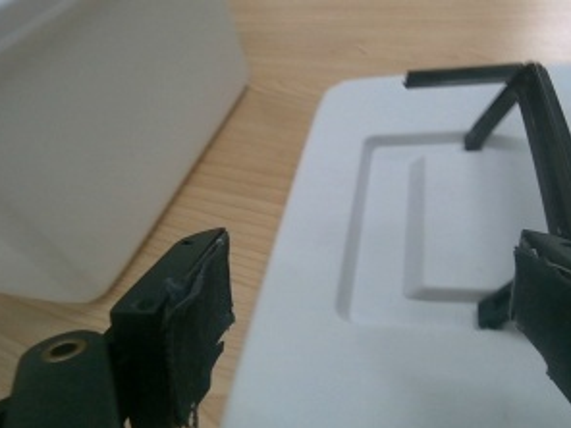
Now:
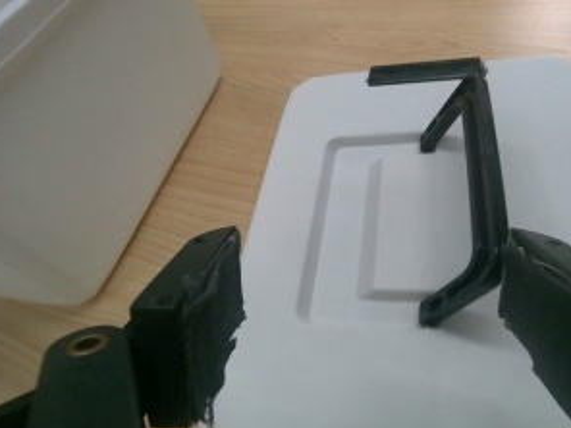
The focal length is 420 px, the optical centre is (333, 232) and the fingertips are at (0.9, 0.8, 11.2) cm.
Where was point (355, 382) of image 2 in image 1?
[405, 388]
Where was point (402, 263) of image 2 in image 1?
[454, 260]
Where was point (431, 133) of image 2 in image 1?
[477, 132]
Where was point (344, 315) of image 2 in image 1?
[389, 314]
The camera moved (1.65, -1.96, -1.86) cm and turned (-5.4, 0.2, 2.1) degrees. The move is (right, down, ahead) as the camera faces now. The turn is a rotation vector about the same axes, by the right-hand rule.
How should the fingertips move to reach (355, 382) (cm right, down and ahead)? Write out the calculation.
Same point in image 1: (405, 388)
Lens distortion: small
With the camera's turn undone = (405, 388) rotated by (5.4, -0.2, -2.1) degrees = (406, 342)
Shift in x = 406 - 355 = 51 px
Pixels from centre = 406 - 333 = 73 px
Depth = (focal length * move right - pixels from centre * move ahead) / shift = (420 * 1.65 - 73 * (-1.86)) / 51 = (693 - (-135.78)) / 51 = 828.78 / 51 = 16.3 cm
Right of the camera = (x - centre x) * depth / focal length = (355 - 333) * 16.3 / 420 = 0.9 cm
Down from the camera = (y - centre y) * depth / focal length = (382 - 232) * 16.3 / 420 = 5.8 cm
Offset = (right, down, depth) - fingertips = (0.9, 5.8, 16.3) - (0.9, 0.8, 11.2) = (0.0, 5.0, 5.1) cm
Between the fingers? no
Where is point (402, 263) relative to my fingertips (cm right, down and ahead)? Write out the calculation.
Same point in image 1: (454, 260)
Lens distortion: small
With the camera's turn undone = (454, 260) rotated by (5.4, -0.2, -2.1) degrees = (452, 216)
Shift in x = 452 - 402 = 50 px
Pixels from centre = 452 - 333 = 119 px
Depth = (focal length * move right - pixels from centre * move ahead) / shift = (420 * 1.65 - 119 * (-1.86)) / 50 = (693 - (-221.34)) / 50 = 914.34 / 50 = 18.3 cm
Right of the camera = (x - centre x) * depth / focal length = (402 - 333) * 18.3 / 420 = 3.0 cm
Down from the camera = (y - centre y) * depth / focal length = (263 - 232) * 18.3 / 420 = 1.4 cm
Offset = (right, down, depth) - fingertips = (3.0, 1.4, 18.3) - (0.9, 0.8, 11.2) = (2.1, 0.6, 7.1) cm
Between the fingers? no
